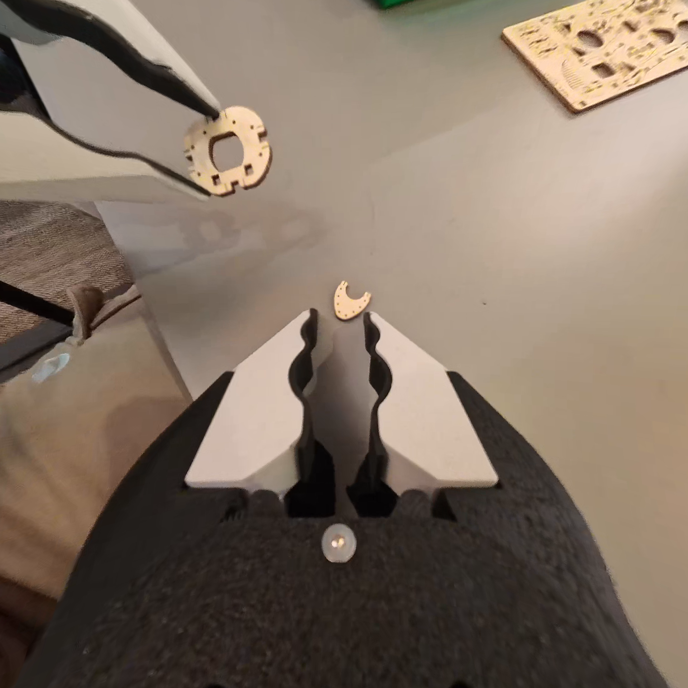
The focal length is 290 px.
### Find the real distance, not the image one, between the spot at (651, 305) and the spot at (306, 323).
[a] 412 millimetres
[b] 200 millimetres
b

### Camera distance of the spot at (306, 323)?
[a] 21 millimetres
[b] 122 millimetres
[c] 68 millimetres
[d] 38 millimetres
b

### the camera and the spot at (48, 73) less than 100 millimetres apart?
[a] Yes
[b] No
b

### Camera distance of the spot at (57, 152)?
[a] 114 millimetres
[b] 160 millimetres
[c] 81 millimetres
c

### How much distance separates the camera from the spot at (361, 113)?
[a] 196 millimetres
[b] 118 millimetres
a

### Estimate how far from the lens the spot at (595, 428) is.
[a] 251 millimetres
[b] 147 millimetres
[c] 428 millimetres
b

### What distance is the spot at (651, 305) from the camera at?
[a] 348 millimetres
[b] 168 millimetres
[c] 39 millimetres
[d] 81 millimetres
b

